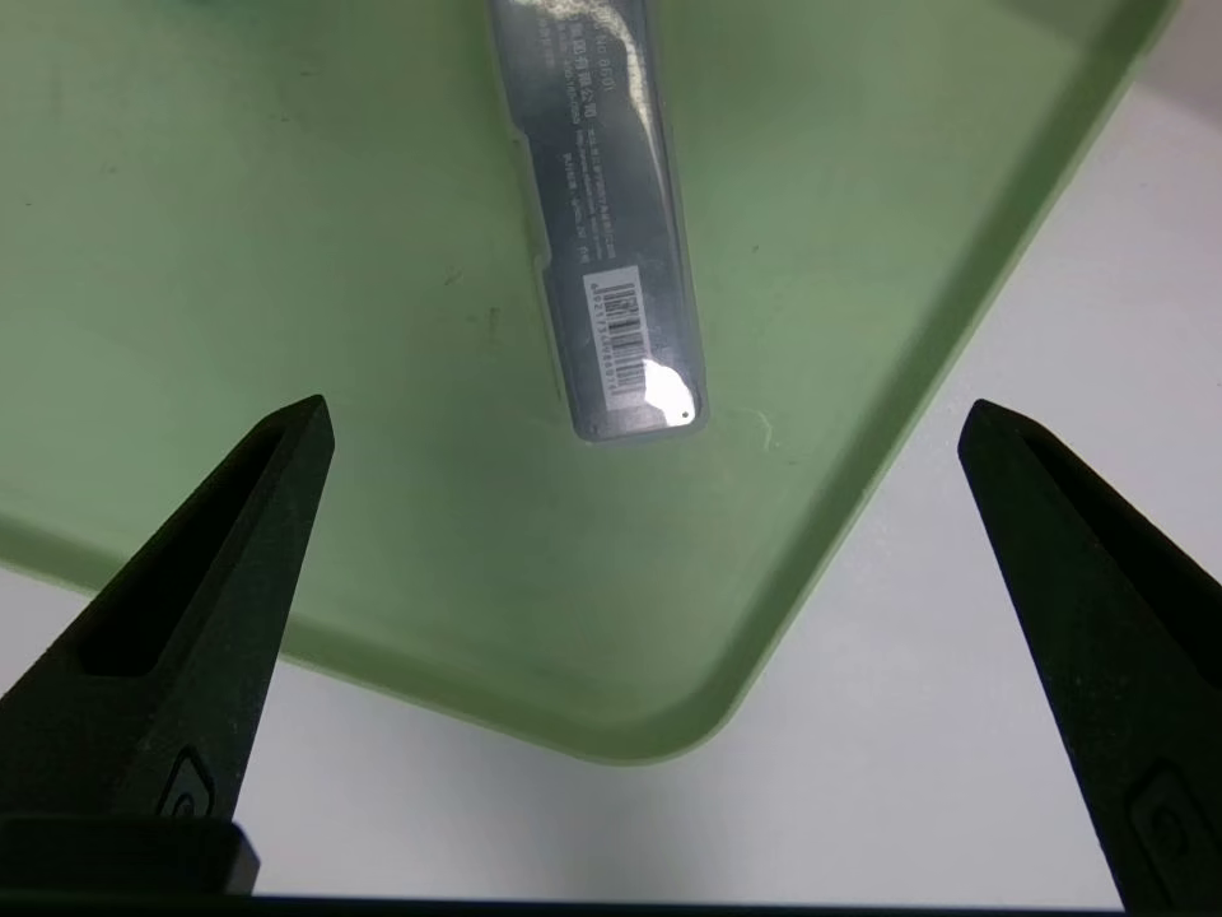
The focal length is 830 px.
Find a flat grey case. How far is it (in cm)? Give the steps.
Pixel: (616, 231)
Edges: (538, 223), (676, 202)
Apparent span = sqrt((676 - 538)^2 + (223 - 202)^2) = 140 px
Physical span: about 3.1 cm
Distance = focal length * physical span / apparent span = 830 * 3.1 / 140 = 18.4 cm
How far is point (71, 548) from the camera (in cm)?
23.5
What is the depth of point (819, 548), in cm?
23.0
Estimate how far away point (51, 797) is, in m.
0.061
